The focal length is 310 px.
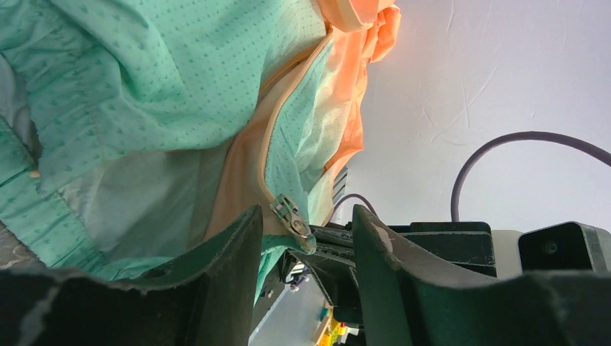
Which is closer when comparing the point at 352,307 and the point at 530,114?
the point at 352,307

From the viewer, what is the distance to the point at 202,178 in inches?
8.69

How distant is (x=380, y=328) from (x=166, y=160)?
0.514ft

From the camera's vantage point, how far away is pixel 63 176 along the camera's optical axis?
11.1 cm

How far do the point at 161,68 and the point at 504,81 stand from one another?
70.4 cm

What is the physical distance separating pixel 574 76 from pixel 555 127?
101 millimetres

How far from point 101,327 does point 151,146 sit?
0.358 ft

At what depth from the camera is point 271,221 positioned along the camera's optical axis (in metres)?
0.157

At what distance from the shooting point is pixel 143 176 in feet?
0.581

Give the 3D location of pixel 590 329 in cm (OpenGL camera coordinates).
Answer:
(2.7, -1.5, -3.0)

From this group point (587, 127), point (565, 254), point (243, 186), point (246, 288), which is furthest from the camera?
point (587, 127)

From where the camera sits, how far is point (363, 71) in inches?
23.73

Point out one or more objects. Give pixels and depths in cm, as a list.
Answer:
- metal zipper slider (290, 214): 14.6 cm

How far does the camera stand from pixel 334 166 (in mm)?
464

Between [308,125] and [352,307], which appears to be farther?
[308,125]

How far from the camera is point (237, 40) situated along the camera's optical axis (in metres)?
0.206

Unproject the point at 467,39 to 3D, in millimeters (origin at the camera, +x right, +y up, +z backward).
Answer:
(329, 281, -645)

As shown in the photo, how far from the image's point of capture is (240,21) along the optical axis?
21.0 cm
